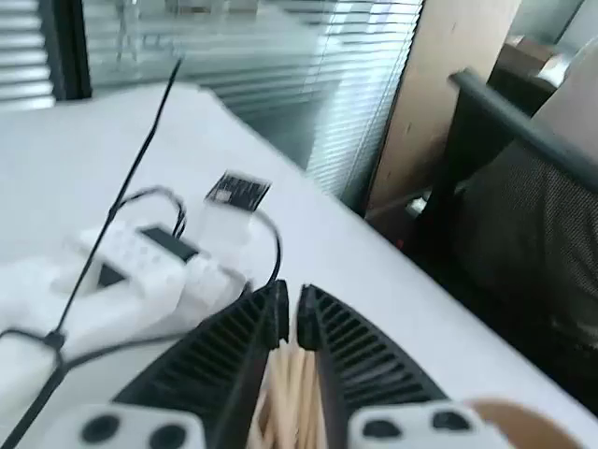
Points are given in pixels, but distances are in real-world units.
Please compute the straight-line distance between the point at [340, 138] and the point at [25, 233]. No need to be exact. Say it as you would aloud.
Eighty centimetres.
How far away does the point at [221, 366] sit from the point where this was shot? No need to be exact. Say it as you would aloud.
Ten centimetres.
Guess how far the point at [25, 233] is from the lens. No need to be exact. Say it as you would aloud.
Forty centimetres.
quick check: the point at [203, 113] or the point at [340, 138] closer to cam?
The point at [203, 113].
